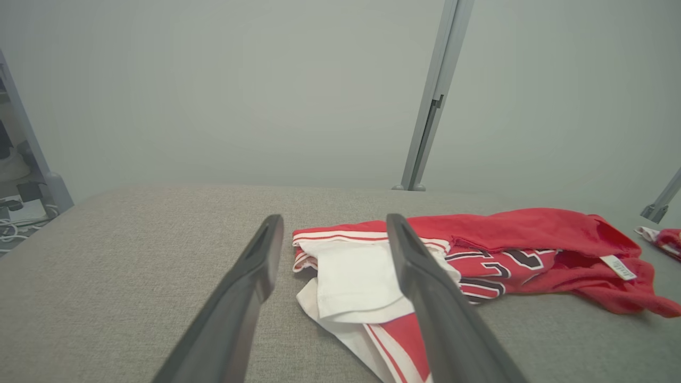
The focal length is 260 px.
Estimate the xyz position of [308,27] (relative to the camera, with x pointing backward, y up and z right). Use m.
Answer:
(-0.566, 0.392, -0.071)

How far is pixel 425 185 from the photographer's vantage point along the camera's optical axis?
817mm

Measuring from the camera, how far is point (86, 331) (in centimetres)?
19.6

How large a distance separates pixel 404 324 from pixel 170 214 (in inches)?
12.56

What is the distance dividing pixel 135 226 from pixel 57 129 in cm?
57.7

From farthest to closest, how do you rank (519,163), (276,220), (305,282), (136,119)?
(519,163) > (136,119) > (305,282) > (276,220)

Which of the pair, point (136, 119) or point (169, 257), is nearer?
point (169, 257)

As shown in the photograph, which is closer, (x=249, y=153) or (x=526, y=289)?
(x=526, y=289)

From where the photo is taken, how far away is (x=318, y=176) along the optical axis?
75.2 centimetres

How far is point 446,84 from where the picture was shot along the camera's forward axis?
667mm

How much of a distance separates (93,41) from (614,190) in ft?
5.16

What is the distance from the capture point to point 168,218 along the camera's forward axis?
0.33 metres

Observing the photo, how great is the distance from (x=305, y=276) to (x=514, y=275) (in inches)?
7.84

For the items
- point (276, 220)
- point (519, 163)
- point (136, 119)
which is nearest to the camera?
point (276, 220)

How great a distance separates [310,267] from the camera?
272 mm

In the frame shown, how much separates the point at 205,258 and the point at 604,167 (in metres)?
1.17

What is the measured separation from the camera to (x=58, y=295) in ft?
0.72

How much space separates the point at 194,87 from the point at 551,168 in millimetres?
1057

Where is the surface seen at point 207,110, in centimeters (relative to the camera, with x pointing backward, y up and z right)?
(-62.9, 23.2, -32.4)

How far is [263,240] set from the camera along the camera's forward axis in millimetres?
91

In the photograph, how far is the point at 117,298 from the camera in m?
0.22

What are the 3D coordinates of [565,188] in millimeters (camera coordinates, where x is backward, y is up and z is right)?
(-861, 58, 763)

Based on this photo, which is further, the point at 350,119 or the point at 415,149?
the point at 415,149
